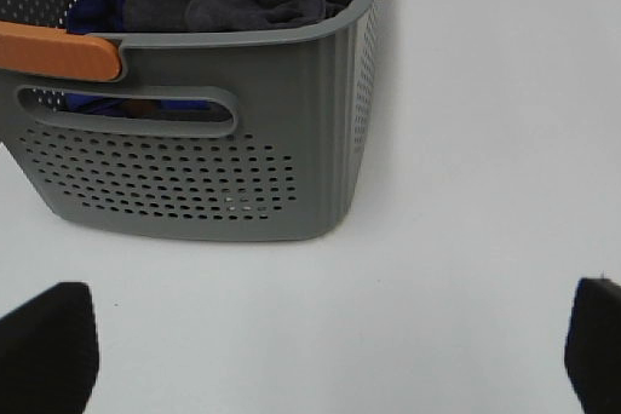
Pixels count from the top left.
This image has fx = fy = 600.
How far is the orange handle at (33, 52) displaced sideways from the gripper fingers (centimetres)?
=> About 14.3 cm to the left, I think.
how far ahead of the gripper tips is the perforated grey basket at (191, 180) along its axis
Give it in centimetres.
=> The perforated grey basket at (191, 180): 24.9 cm.
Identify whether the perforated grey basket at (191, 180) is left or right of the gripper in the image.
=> I'd say left.
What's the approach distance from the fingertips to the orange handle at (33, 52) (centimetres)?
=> Roughly 19.5 cm.
